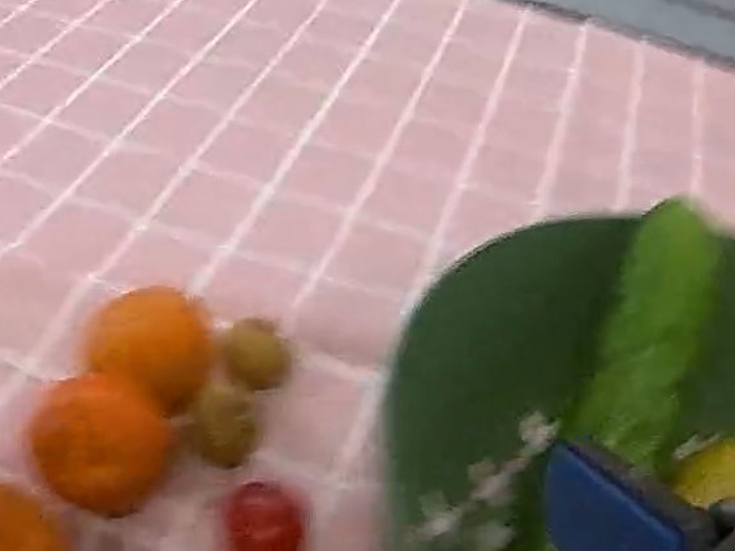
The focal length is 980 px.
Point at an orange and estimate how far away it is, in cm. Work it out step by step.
Location: (98, 444)
Edges: (40, 403), (158, 486)
Size in the image = sqrt((158 - 40)**2 + (486 - 403)**2) = 144 px
Real size ~ 4.4 cm
Depth = focal length * real size / size in the image = 980 * 4.4 / 144 = 29.9 cm
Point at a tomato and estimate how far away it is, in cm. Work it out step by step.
Location: (263, 522)
Edges: (221, 507), (306, 549)
Size in the image = sqrt((306 - 221)**2 + (549 - 507)**2) = 95 px
Real size ~ 2.9 cm
Depth = focal length * real size / size in the image = 980 * 2.9 / 95 = 29.9 cm
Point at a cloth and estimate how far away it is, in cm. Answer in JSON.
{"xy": [144, 64], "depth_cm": 51.6}
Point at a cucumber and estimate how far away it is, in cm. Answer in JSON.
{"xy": [660, 314], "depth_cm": 27.2}
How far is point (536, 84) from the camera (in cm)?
53.4
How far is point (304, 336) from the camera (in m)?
0.37
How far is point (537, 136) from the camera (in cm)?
49.2
